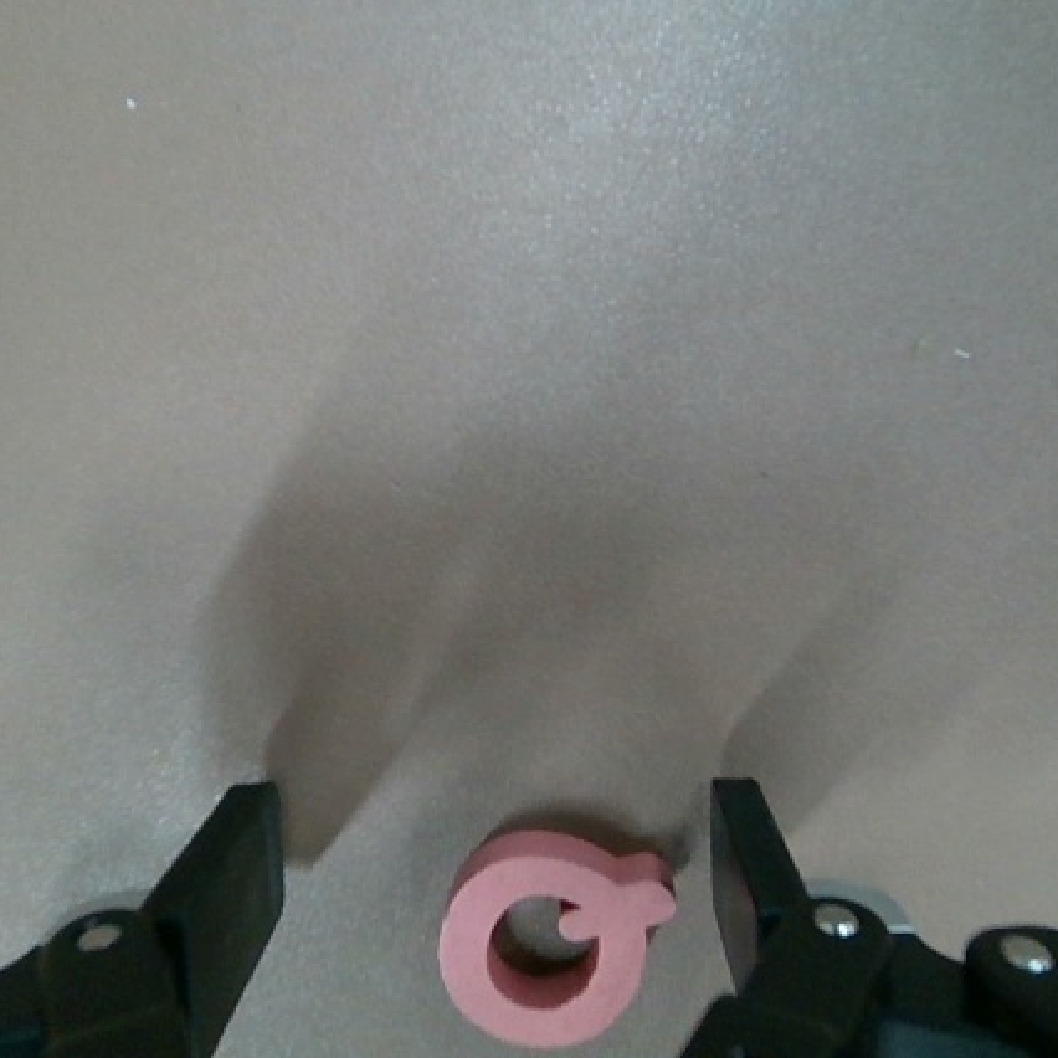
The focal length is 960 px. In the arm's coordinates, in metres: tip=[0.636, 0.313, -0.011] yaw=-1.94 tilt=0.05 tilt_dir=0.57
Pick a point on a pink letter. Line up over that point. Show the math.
Pink letter: pixel (545, 959)
Where the gripper would land: (493, 815)
Gap right in the picture ~ 0.008 m
Gap up in the picture ~ -0.021 m
Picture right, in the arm's axes = (cos(yaw), sin(yaw)) = (cos(-1.94), sin(-1.94)) = (-0.361, -0.933)
Picture up, in the arm's axes = (-sin(yaw), cos(yaw)) = (0.933, -0.361)
Move = gap right * picture right + gap up * picture up = 0.008 * (-0.361, -0.933) + (-0.021) * (0.933, -0.361) = (-0.022, 0.000) m
Goal = tip + move = (0.636, 0.313) + (-0.022, 0.000) = (0.614, 0.313) m
Distance to move = sqrt((-0.022)**2 + 0.000**2) = 0.022 m
Already lined up (within 0.02 m)? 0.022 >= 0.02, so no
